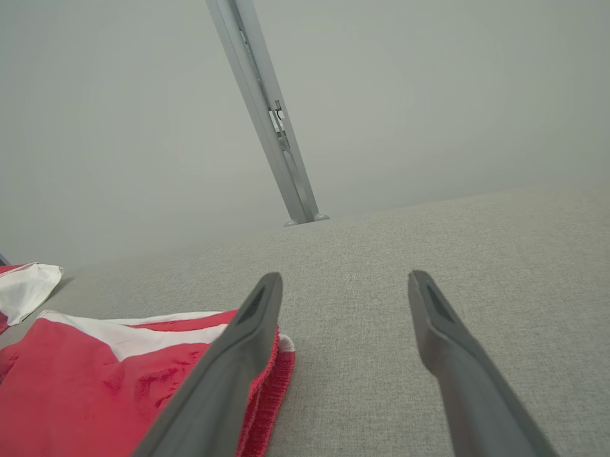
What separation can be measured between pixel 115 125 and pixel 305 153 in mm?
421

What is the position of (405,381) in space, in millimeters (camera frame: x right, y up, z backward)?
(64, -98, -187)

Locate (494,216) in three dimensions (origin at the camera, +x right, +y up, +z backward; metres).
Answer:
(0.212, 0.015, -0.329)

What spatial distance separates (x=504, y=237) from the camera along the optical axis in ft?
0.94

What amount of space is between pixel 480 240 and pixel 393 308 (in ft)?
0.42

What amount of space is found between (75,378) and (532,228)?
430 millimetres

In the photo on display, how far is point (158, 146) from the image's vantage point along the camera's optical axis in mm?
747

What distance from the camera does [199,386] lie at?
65 mm

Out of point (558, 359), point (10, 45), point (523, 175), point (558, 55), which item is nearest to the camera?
point (558, 359)

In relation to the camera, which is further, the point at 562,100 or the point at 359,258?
the point at 562,100

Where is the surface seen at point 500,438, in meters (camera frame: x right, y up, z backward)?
(0.035, -0.038, -0.049)

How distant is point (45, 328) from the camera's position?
1.053 feet

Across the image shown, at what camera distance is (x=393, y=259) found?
307 mm

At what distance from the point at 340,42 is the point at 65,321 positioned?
582 mm

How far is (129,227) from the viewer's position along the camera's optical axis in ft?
2.92

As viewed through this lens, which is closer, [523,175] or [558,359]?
[558,359]

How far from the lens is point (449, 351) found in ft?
0.23

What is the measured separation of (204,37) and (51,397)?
607 millimetres

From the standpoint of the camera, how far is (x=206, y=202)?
79.7 centimetres

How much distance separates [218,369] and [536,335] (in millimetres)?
211

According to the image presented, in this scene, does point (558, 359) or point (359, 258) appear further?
point (359, 258)

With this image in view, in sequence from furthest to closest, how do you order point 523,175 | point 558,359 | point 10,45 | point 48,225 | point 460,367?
point 48,225 > point 10,45 > point 523,175 > point 558,359 > point 460,367

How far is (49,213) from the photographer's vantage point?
91.9 centimetres
